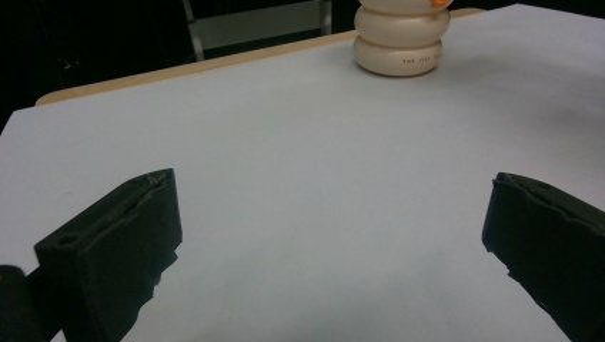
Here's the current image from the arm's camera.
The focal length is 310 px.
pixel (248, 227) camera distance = 18.9 centimetres
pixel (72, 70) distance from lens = 140.6 centimetres
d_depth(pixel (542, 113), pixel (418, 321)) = 13.5 centimetres
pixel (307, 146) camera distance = 25.3 centimetres
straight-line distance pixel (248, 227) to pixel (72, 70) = 166.3 centimetres
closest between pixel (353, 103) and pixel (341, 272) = Pixel (341, 272)
